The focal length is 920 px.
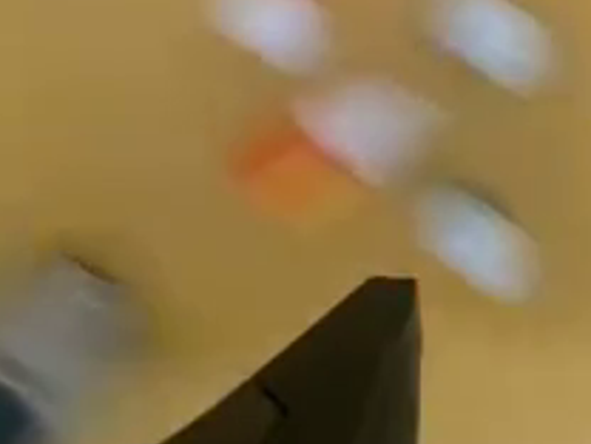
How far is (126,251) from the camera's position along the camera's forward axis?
254 millimetres

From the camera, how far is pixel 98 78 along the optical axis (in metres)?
0.24

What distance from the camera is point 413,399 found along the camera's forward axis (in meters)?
0.09

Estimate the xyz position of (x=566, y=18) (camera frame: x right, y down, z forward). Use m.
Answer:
(0.071, -0.053, 0.232)

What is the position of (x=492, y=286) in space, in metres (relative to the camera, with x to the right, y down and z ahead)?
(0.055, 0.018, 0.252)

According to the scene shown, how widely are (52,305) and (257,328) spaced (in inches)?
2.13

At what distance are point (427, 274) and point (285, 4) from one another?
8.2 cm

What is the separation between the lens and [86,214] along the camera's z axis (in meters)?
0.25

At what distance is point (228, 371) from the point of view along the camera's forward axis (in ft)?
0.86

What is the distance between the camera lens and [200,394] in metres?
0.26

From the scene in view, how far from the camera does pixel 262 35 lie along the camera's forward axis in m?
0.24

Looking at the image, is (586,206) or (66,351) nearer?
(66,351)

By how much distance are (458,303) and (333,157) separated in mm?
53

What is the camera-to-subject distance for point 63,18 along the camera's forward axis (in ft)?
0.78

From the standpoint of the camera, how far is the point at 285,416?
7.0cm

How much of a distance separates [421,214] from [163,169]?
0.225 ft

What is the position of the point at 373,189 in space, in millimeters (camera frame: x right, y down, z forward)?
(21, -9, 247)

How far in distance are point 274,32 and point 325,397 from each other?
0.17 meters

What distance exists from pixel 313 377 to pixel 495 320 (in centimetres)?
18.7
